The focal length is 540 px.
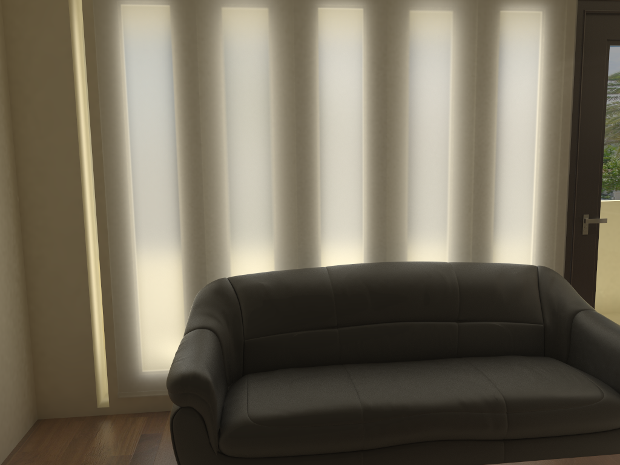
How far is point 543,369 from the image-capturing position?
2.70 metres

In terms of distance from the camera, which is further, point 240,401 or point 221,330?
point 221,330

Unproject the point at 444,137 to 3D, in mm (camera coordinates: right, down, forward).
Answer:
(819, -580, 3263)

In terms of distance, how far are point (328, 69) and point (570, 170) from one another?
1.67 m

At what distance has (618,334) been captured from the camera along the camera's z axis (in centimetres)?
267

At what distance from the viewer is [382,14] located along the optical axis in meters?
3.13

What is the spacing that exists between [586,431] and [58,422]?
9.38ft

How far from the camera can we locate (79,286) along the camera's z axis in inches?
124

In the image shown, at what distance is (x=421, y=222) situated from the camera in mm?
3319

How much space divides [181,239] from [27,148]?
0.99m

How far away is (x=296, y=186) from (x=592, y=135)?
192cm

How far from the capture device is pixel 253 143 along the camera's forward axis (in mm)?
3139

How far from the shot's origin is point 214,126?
310cm

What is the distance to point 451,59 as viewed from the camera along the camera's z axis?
321cm

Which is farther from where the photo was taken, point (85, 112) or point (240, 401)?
point (85, 112)

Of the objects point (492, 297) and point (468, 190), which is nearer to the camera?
point (492, 297)

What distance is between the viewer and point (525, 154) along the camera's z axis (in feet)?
10.9

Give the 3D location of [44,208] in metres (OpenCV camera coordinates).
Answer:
(-1.52, -0.14, 3.07)

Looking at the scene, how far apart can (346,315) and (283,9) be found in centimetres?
176

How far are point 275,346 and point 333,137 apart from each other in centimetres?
126

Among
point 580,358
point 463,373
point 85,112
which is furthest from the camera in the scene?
point 85,112

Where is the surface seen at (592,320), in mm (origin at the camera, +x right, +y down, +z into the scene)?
(1508, 470, 2867)

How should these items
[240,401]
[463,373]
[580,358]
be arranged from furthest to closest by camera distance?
[580,358], [463,373], [240,401]
